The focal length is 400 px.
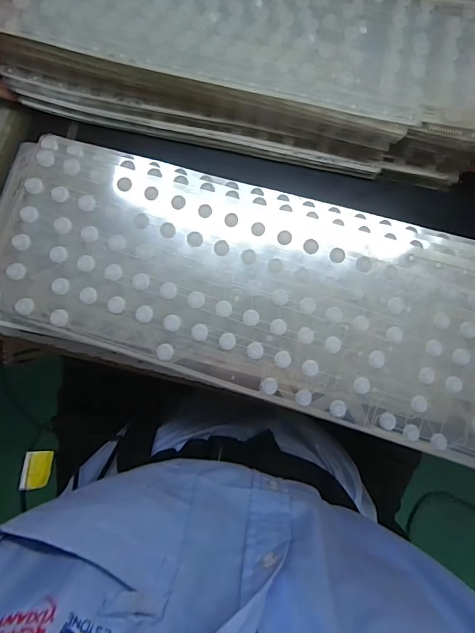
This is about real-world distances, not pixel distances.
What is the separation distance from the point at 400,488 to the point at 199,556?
0.470 m

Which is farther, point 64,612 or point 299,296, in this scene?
point 299,296

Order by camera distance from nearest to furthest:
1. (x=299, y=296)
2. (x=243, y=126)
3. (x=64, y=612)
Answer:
1. (x=64, y=612)
2. (x=299, y=296)
3. (x=243, y=126)

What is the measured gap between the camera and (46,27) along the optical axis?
0.274m

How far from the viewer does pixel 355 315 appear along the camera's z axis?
0.269m

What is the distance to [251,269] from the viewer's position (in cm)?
27.0

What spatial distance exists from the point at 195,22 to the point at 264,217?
16.0cm

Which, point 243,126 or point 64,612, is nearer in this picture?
point 64,612

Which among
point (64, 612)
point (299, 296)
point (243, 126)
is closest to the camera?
point (64, 612)

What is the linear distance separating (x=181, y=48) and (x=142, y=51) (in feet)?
0.093

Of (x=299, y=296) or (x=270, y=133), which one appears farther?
(x=270, y=133)

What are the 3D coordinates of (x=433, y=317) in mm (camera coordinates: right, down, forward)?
(134, -2, 267)

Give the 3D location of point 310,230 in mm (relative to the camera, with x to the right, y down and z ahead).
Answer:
(51, -61, 270)

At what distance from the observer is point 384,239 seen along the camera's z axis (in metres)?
0.270

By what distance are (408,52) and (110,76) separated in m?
0.233

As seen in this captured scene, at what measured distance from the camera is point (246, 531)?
11.12 inches

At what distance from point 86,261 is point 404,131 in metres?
0.246

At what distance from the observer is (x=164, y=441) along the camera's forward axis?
444 mm

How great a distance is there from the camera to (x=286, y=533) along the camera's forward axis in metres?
0.282

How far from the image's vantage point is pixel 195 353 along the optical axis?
272 millimetres

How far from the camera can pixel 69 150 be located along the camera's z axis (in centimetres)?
27.5

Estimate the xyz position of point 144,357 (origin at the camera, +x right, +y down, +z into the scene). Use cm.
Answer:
(-5.9, 2.3, 27.6)

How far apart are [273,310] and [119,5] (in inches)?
9.95
